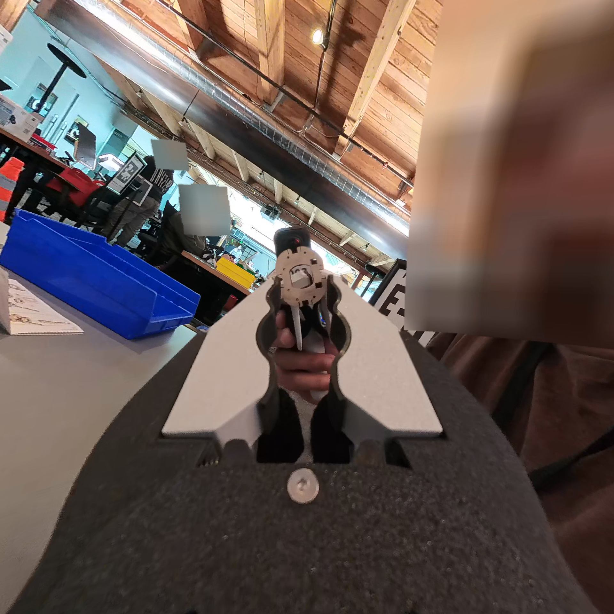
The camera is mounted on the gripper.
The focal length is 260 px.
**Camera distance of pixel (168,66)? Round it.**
359 cm

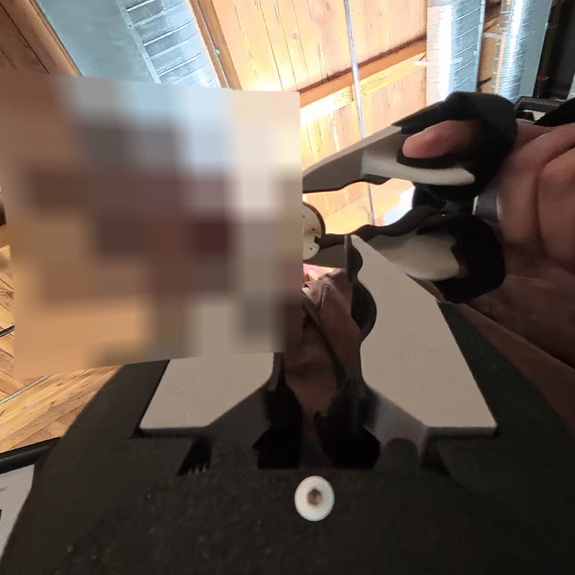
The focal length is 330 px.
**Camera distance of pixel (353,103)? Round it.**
285 cm

